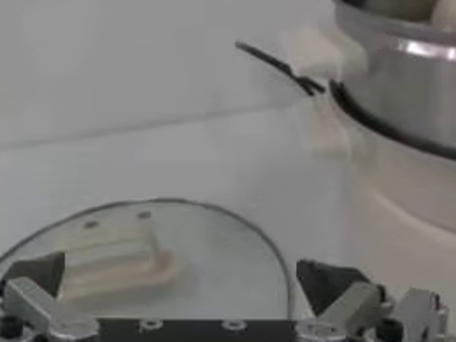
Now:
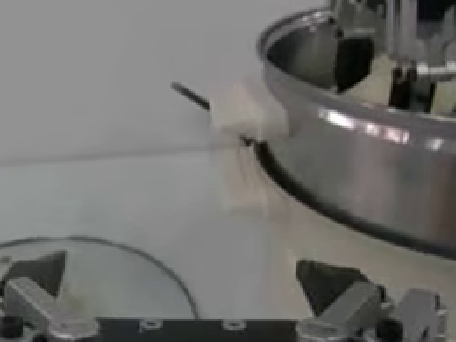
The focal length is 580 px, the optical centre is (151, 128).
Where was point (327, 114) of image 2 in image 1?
[406, 46]
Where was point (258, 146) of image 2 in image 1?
[336, 89]
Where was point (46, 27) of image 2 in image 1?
[108, 0]
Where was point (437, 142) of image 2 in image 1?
out of view
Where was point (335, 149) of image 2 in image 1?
[418, 80]
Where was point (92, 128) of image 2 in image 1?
[160, 96]
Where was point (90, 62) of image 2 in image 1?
[153, 31]
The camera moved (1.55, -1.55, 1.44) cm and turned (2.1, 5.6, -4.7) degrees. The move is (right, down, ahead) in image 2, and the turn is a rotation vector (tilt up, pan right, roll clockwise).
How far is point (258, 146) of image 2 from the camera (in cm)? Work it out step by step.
Match in image 1: (336, 89)
Lens distortion: small
Corrected for the turn = (336, 89) rotated by (-2.1, -5.6, 4.7) degrees = (277, 124)
Parallax in y = 124 - 146 = -22 px
Pixels from centre = 124 - 128 = -4 px
Depth = (focal length * move down - pixels from centre * move ahead) / parallax = (580 * (-1.55) - (-4) * 1.44) / (-22) = (-899 - (-5.76)) / (-22) = -893.24 / (-22) = 40.6 cm
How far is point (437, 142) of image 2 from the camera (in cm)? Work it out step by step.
Match in image 1: out of view, so can't triangulate
Estimated depth ~ 27.1 cm
